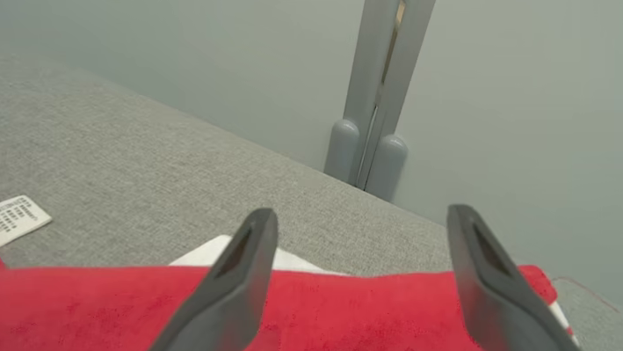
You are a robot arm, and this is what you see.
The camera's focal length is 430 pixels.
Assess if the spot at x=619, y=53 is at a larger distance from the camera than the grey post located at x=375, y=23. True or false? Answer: false
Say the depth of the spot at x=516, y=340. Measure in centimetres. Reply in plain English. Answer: 6.9 centimeters or so.
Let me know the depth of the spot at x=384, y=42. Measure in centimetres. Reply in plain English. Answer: Maybe 49.6 centimeters.
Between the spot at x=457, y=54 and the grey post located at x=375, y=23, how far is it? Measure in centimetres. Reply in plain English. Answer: roughly 9.8 centimeters
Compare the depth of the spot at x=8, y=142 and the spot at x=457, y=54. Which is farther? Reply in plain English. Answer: The spot at x=457, y=54 is further away.
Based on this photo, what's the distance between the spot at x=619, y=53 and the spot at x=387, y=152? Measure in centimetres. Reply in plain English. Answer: It comes to 27.7 centimeters.
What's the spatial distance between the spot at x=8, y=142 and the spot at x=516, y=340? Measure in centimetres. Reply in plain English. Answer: Roughly 30.3 centimeters.
